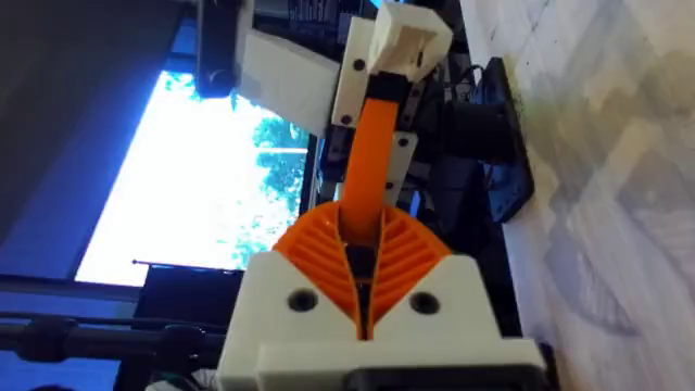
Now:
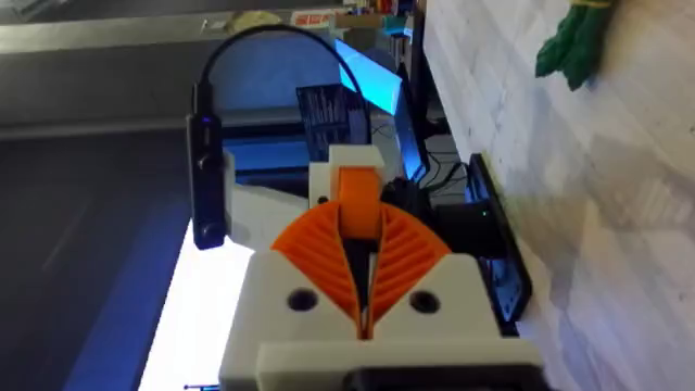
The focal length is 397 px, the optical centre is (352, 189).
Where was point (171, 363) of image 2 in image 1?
[118, 238]
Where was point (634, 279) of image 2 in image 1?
[672, 179]
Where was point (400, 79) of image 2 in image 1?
out of view
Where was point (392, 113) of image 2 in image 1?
hidden
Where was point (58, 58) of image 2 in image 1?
out of view
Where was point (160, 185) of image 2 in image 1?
[117, 53]
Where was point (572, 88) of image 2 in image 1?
out of view
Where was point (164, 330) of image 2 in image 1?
[113, 206]
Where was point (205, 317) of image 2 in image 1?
[157, 200]
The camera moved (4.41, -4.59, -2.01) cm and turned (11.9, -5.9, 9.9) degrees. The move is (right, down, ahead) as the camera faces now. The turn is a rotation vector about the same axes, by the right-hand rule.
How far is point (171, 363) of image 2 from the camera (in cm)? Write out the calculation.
Same point in image 1: (118, 238)
Lens distortion: small
With the camera's turn undone = (118, 238) rotated by (-11.9, 5.9, -9.9) degrees = (177, 357)
Disparity in x = 177 - 171 = 6 px, too small to triangulate
Depth by eye ≈ 226.8 cm
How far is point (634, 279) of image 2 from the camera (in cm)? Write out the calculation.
Same point in image 1: (672, 179)
Lens distortion: small
With the camera's turn undone = (672, 179) rotated by (-11.9, 5.9, -9.9) degrees = (746, 200)
Disparity in x = 746 - 634 = 112 px
Pixels from centre = 746 - 352 = 394 px
Depth = (focal length * move right - pixels from centre * move ahead) / disparity = (397 * 4.41 - 394 * (-2.01)) / 112 = (1750.77 - (-791.94)) / 112 = 2542.71 / 112 = 22.7 cm
